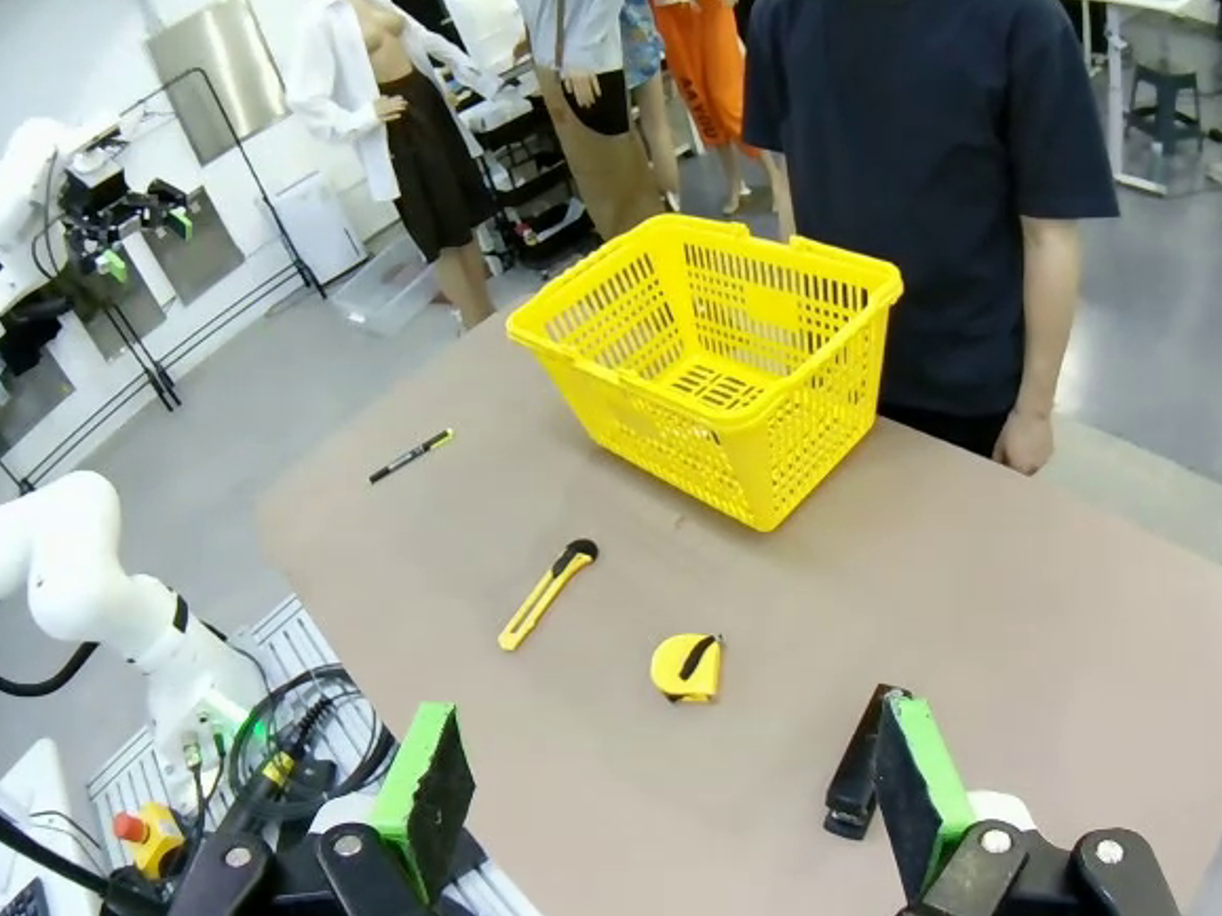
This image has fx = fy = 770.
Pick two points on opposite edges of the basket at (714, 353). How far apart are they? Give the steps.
Physical span ~ 27.4 cm
Edge pixels: (640, 465), (762, 238)
Span in the image = sqrt((762 - 640)**2 + (465 - 238)**2) = 258 px
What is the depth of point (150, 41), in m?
2.848
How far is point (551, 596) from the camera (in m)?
0.756
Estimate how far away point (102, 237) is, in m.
0.637
